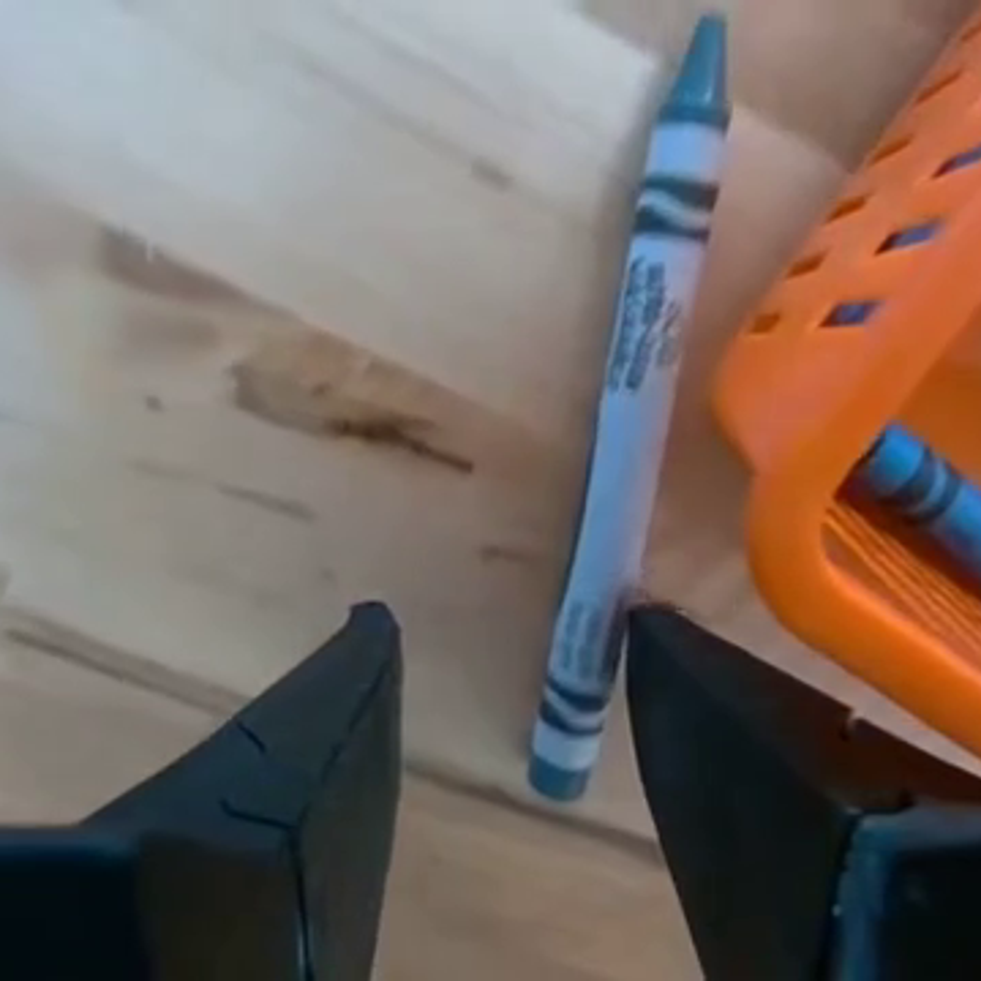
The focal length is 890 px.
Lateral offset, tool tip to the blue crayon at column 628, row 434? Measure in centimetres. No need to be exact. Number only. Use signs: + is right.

+1

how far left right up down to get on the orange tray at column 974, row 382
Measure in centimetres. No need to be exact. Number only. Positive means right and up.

+5, +3

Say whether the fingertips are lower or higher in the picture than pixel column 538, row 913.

higher

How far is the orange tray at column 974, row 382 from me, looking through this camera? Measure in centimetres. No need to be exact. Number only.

11

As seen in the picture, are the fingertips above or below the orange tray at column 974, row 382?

below

